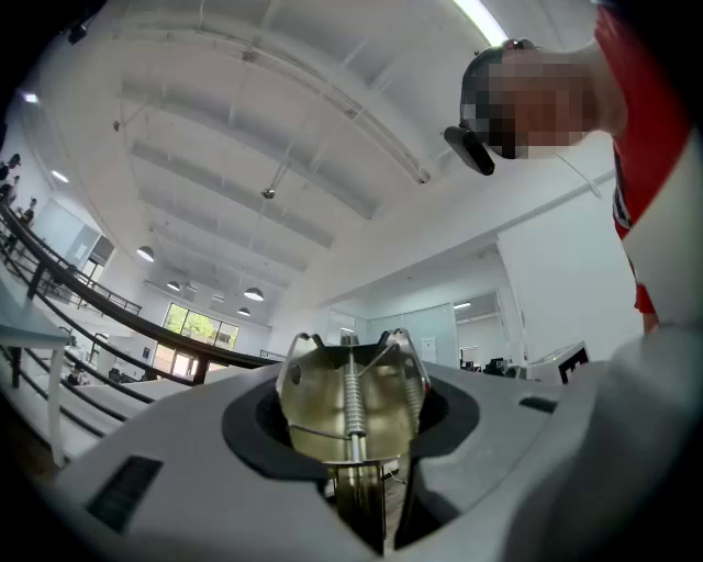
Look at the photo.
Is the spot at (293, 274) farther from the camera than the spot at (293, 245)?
Yep.

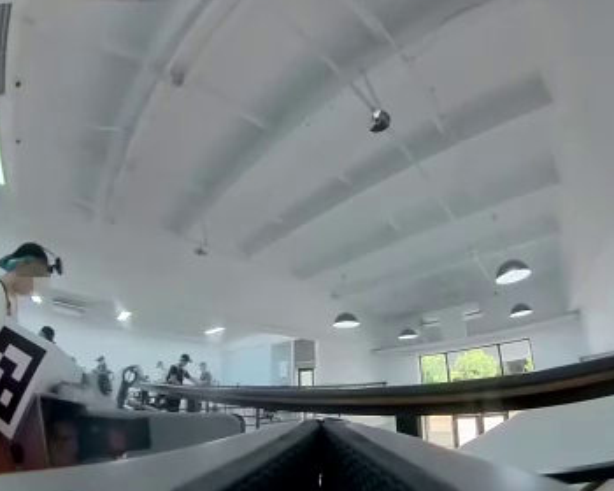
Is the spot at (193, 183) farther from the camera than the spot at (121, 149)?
Yep.

